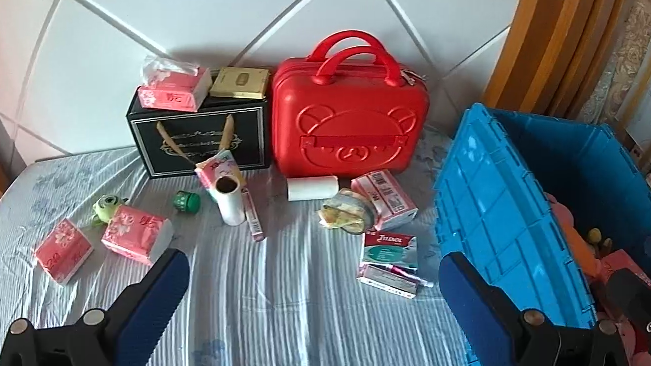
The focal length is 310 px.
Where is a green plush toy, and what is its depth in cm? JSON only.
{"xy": [105, 209], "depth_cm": 50.3}
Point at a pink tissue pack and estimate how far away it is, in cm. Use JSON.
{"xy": [138, 236], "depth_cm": 47.3}
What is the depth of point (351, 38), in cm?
56.3
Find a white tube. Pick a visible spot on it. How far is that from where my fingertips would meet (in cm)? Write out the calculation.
Where the fingertips would meet: at (310, 244), depth ≈ 13.1 cm
White tube: at (310, 188), depth ≈ 60.4 cm
Ahead = object depth − fingertip depth = 60.4 − 13.1 = 47.3 cm
Right of the fingertips ≈ -0.1 cm
Down from the fingertips ≈ 1.2 cm
Straight-line distance = √(ahead² + right² + down²) = √(47.3² + (-0.1)² + 1.2²) = 47.3 cm
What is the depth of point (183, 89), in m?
0.480
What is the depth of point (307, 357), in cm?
40.9
